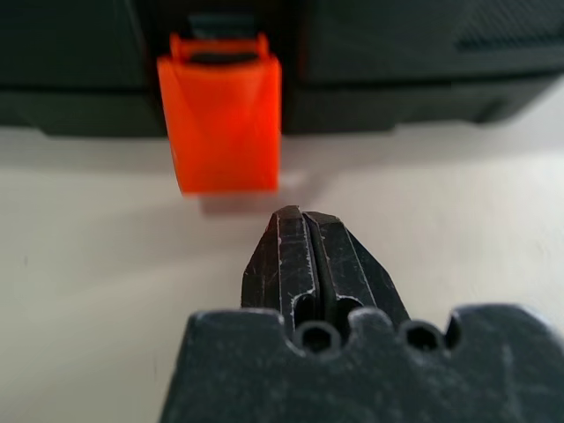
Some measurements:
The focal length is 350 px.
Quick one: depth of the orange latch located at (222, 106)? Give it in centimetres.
8.2
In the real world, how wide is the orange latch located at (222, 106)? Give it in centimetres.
2.7
